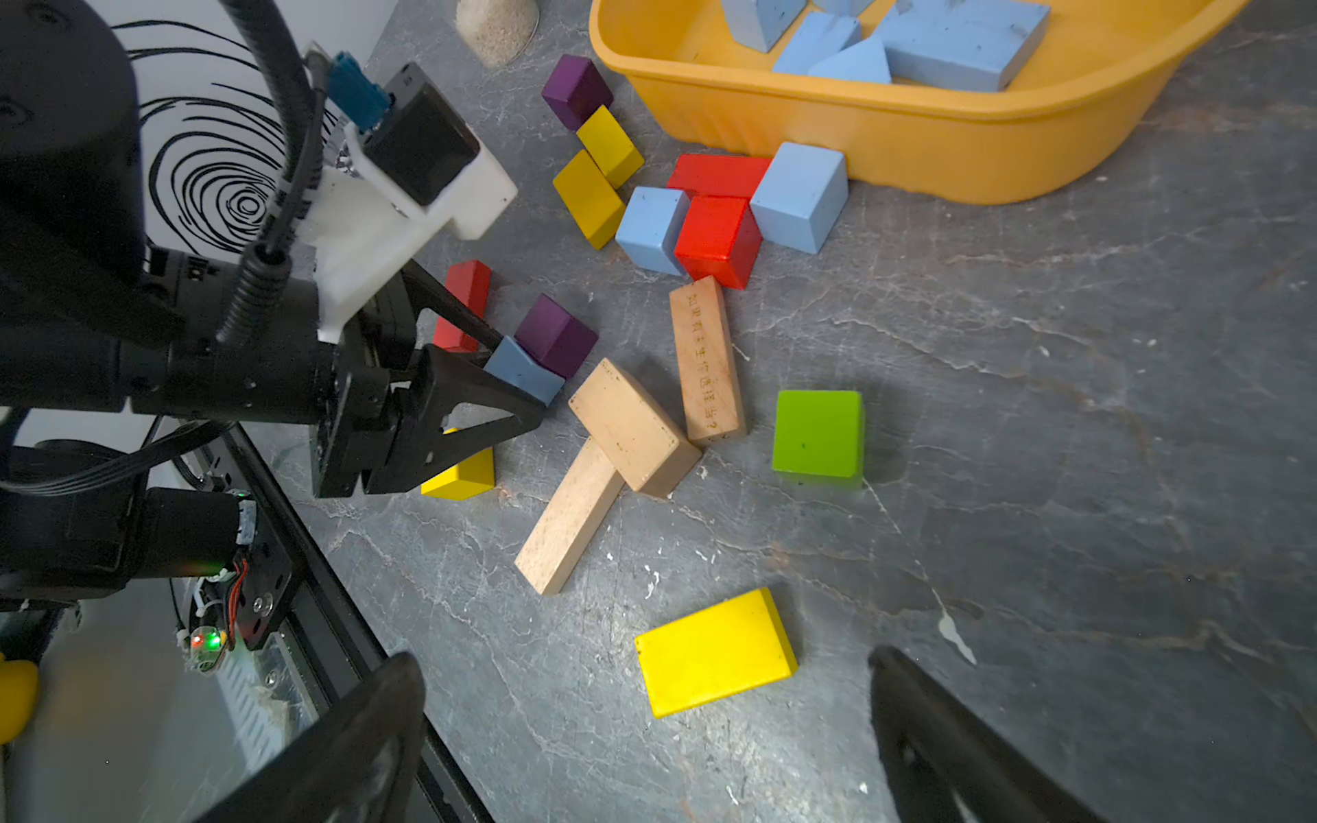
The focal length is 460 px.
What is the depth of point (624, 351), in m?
0.258
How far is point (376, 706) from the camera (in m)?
0.079
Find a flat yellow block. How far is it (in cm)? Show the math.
Pixel: (715, 653)
Endpoints: (643, 675), (785, 629)
Span in pixels = √((785 − 643)² + (675 − 629)²) = 149 px
Real span ≈ 6.2 cm
Depth = focal length × real span ÷ span in pixels = 460 × 6.2 ÷ 149 = 19.1 cm
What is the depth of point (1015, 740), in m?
0.147
